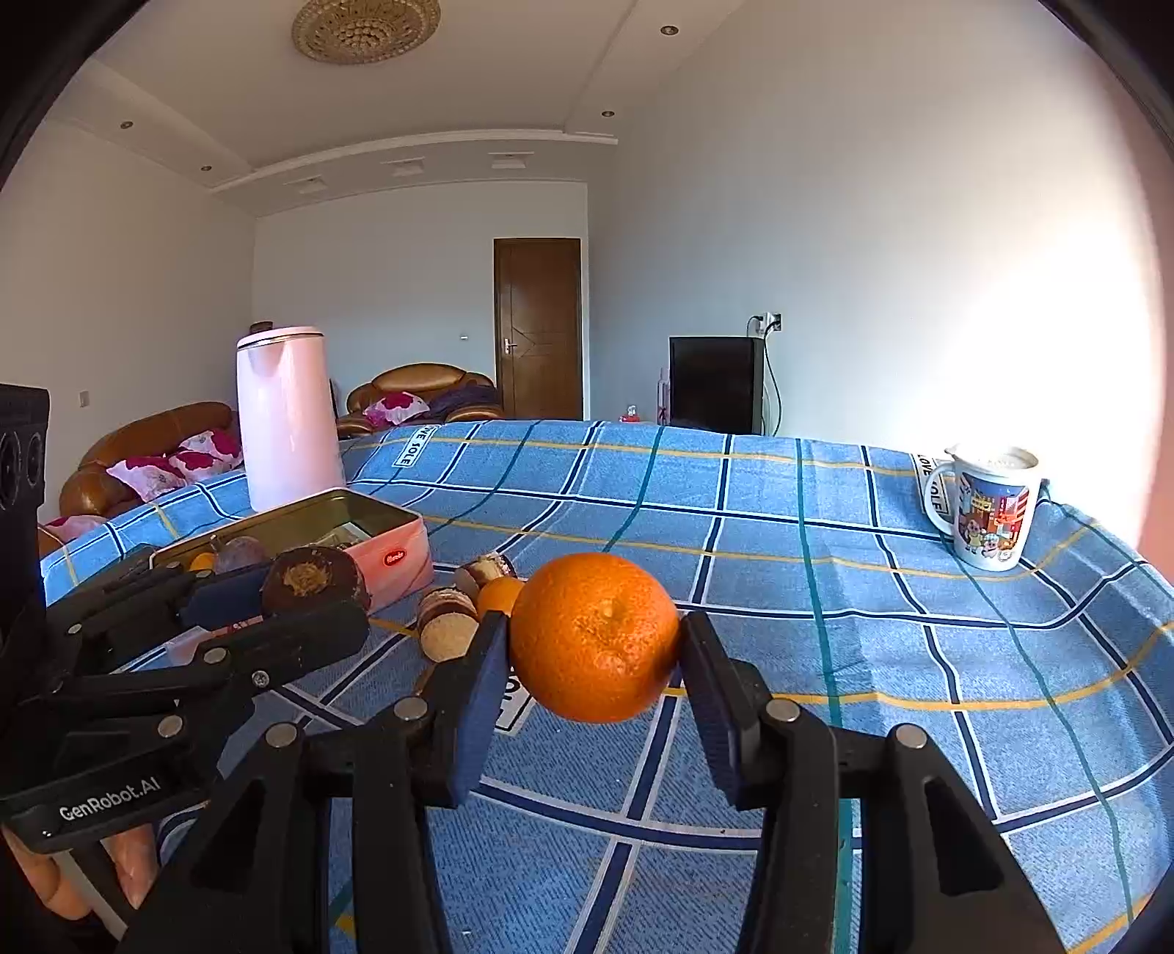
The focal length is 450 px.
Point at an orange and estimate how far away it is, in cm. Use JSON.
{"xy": [595, 637], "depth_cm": 10.3}
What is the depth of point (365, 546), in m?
0.255
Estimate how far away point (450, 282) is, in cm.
386.2
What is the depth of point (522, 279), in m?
4.111
